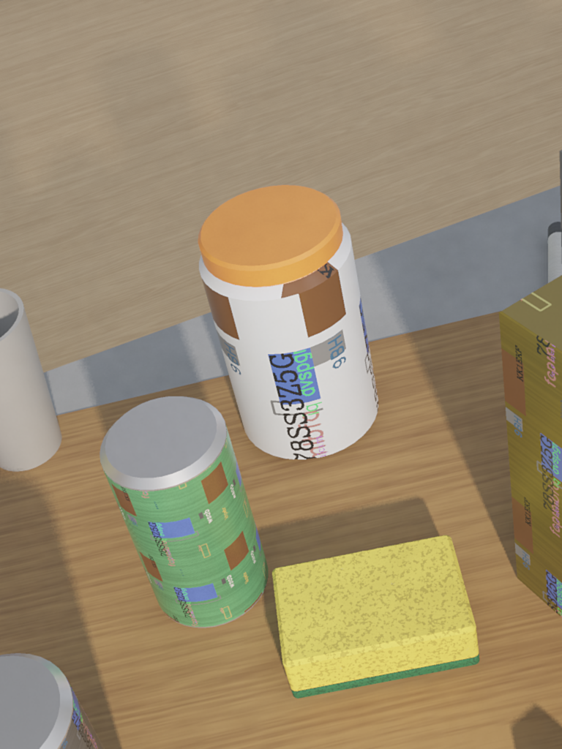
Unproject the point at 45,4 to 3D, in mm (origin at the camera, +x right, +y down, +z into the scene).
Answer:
(-717, -1124, 3441)

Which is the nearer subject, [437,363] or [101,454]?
[101,454]

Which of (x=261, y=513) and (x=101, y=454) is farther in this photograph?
(x=261, y=513)

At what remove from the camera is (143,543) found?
0.588 m

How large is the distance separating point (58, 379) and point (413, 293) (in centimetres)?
26.4

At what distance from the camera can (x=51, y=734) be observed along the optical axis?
454mm

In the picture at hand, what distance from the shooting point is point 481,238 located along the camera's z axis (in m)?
0.854

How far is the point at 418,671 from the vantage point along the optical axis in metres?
0.580

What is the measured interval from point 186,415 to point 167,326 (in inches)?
61.80

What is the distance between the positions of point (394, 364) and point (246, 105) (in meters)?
2.074

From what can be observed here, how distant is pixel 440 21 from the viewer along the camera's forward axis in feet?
9.439

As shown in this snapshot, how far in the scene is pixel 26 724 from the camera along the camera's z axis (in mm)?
459

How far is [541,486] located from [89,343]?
1.678m

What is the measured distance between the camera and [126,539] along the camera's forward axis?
69.0 cm

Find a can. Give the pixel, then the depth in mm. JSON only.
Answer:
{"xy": [186, 510], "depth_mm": 563}

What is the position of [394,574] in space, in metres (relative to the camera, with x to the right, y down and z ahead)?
(0.059, 0.105, 0.595)

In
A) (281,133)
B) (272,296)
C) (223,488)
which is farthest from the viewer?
(281,133)

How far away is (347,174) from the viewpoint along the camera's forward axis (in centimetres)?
242.0
